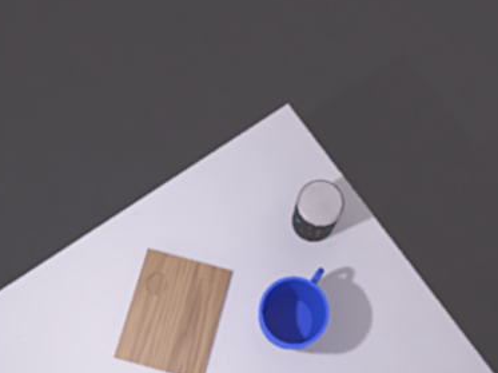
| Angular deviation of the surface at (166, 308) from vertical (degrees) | 90° |
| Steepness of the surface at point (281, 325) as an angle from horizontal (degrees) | 0° |
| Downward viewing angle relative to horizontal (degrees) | 74° |
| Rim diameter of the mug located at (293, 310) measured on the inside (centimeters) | 8.5 cm |
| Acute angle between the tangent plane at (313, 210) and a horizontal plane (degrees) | 1° |
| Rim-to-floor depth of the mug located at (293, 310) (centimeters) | 11.5 cm |
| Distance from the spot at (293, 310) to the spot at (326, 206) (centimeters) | 17.7 cm |
